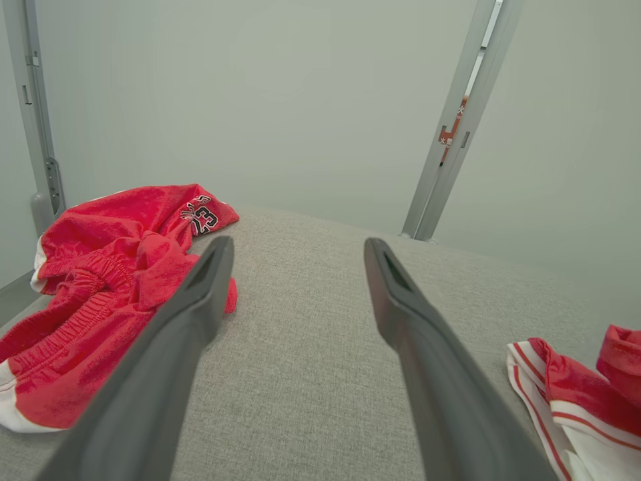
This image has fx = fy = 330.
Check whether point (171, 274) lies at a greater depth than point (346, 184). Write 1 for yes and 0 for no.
0

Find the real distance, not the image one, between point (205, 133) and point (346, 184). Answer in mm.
369 millimeters

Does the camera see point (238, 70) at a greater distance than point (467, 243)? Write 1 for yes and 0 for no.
0

